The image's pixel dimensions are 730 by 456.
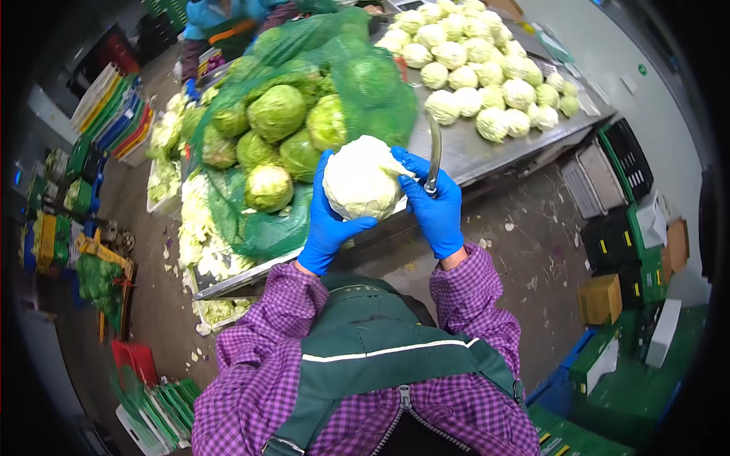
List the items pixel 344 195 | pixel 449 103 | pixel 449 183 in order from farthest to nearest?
pixel 449 103 → pixel 344 195 → pixel 449 183

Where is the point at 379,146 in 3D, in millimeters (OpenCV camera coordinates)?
(24, -108, 309)

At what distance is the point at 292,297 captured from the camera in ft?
1.164

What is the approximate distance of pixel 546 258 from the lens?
4.455ft

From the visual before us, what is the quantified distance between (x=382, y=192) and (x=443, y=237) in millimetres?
100

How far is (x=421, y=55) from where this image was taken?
0.730 meters

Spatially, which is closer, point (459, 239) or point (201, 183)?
point (459, 239)

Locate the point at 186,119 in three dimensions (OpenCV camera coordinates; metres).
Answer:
(-0.674, -0.405, 0.639)

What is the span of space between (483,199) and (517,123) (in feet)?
2.943

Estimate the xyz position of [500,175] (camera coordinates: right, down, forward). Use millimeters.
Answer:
(762, -273, 1095)

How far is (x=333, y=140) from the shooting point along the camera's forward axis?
0.475 m

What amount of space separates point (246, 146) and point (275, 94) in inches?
7.32

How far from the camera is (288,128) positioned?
1.742ft

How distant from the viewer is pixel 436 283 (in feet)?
1.078

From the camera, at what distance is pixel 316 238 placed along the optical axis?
350mm

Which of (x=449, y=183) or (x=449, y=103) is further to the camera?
(x=449, y=103)

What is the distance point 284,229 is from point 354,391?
50.7 cm

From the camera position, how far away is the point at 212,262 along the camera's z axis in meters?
0.628

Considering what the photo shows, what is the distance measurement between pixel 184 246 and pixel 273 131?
476mm

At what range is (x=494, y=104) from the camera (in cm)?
67.6

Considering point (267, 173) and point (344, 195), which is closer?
point (344, 195)

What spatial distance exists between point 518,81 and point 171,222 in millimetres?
2328

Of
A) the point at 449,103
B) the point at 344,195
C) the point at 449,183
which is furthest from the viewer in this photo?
the point at 449,103
